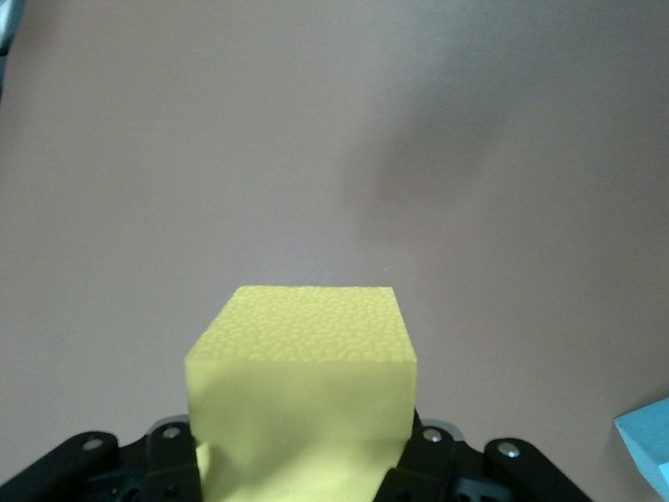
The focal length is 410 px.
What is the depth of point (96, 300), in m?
0.383
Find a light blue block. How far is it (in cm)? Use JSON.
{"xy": [642, 428], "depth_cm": 33.7}
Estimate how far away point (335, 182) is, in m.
0.340
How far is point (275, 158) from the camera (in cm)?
34.0
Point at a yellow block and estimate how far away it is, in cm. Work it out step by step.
Location: (300, 373)
Endpoints: (188, 394), (414, 394)
Span in the image = 414 - 188 = 226 px
Actual span ≈ 5.9 cm
Distance from the camera = focal length · actual span / span in the image = 410 · 5.9 / 226 = 10.7 cm
